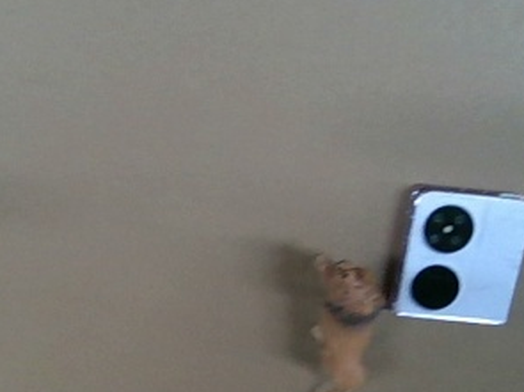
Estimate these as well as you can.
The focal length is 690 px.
Determine whether the phone is wider than 10 centimetres. (yes/no)

No

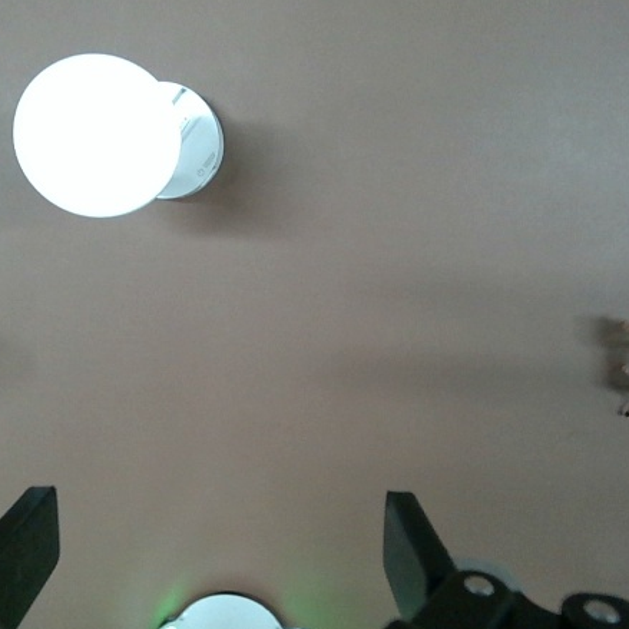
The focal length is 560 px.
Determine whether the white round disc at (98, 138) is wider than 6 centimetres. (yes/no)

Yes

